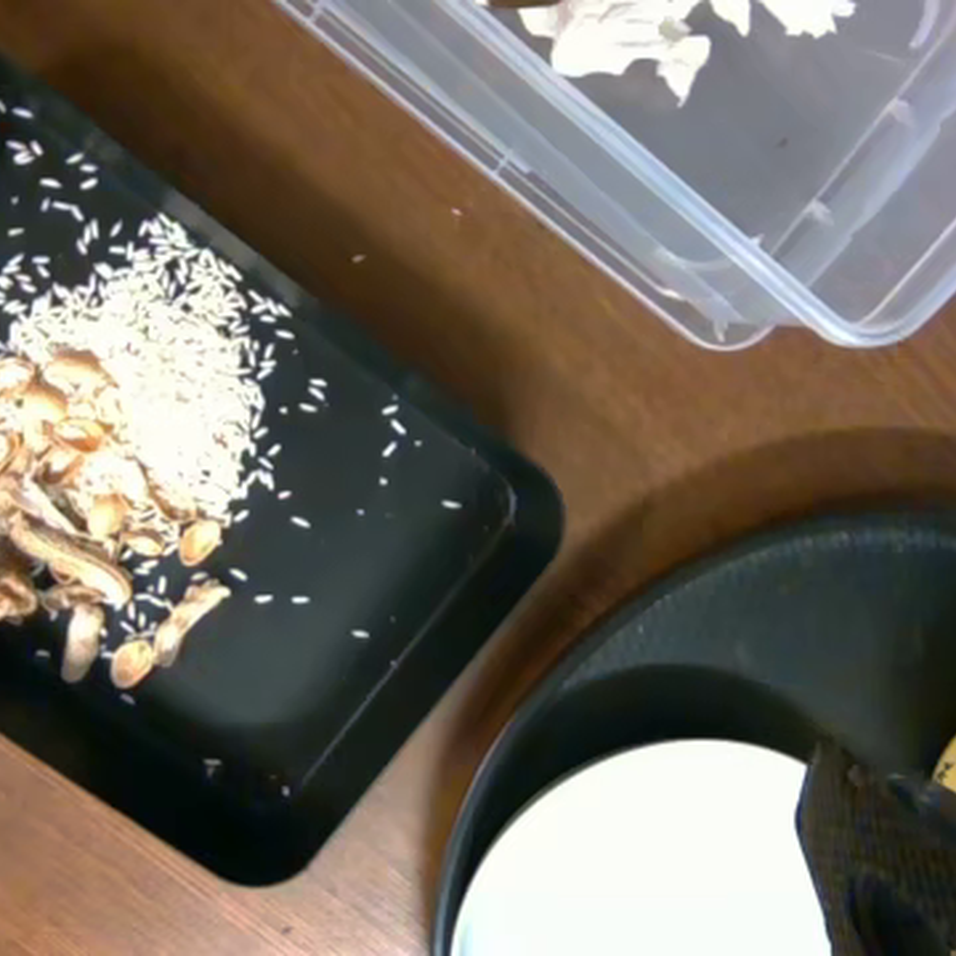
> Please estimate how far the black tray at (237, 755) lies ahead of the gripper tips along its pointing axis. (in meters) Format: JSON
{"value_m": 0.191}
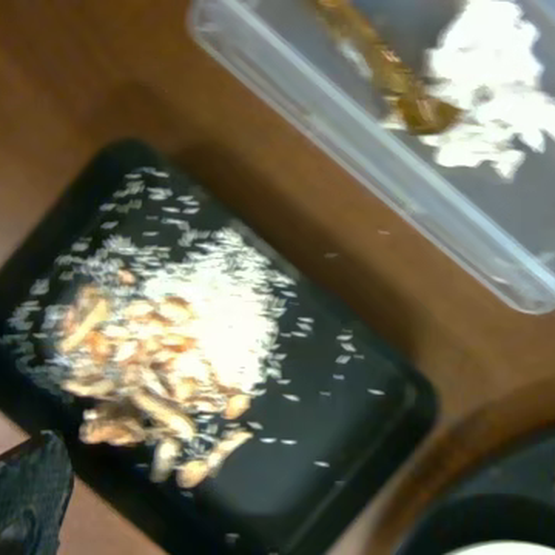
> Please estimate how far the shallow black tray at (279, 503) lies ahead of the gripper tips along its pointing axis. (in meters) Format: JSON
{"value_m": 0.170}
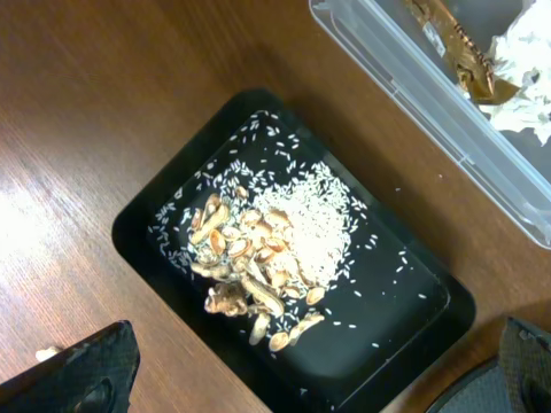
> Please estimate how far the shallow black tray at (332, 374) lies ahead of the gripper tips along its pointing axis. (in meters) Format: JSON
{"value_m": 0.171}
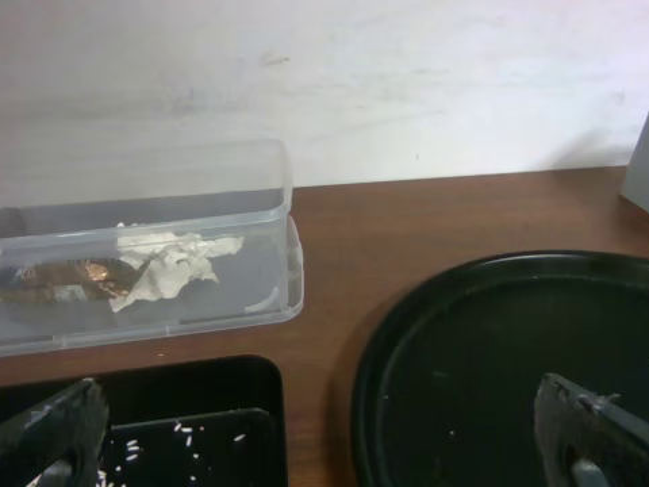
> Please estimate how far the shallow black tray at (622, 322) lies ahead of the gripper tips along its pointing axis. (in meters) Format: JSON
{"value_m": 0.216}
